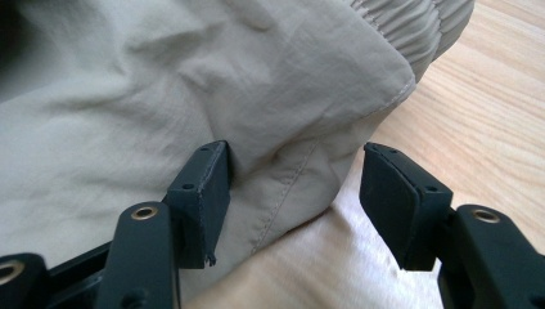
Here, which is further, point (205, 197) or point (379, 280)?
point (379, 280)

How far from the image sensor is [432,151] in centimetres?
13.9

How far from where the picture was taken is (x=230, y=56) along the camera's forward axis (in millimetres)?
96

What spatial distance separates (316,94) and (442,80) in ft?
0.384

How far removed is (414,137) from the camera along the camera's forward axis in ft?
0.467

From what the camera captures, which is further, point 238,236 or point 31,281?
point 238,236

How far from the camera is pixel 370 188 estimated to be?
91mm

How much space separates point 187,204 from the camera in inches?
2.68

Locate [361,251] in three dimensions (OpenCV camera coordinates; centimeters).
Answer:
(3.6, 4.0, 11.3)

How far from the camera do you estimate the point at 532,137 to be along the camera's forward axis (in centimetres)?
14.6

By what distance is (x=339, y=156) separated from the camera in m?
0.097

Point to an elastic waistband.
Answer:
[418,25]

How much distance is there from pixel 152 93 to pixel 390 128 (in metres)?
0.114

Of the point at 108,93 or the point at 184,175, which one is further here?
the point at 108,93

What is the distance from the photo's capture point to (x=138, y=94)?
4.37 inches

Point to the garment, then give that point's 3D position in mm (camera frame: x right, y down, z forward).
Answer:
[193, 83], at (-29, -27, 104)

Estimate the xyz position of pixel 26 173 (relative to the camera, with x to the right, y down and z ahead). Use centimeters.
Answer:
(-9.3, 0.7, 10.5)

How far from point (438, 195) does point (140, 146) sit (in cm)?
10.2

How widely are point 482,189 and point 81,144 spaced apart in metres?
0.177
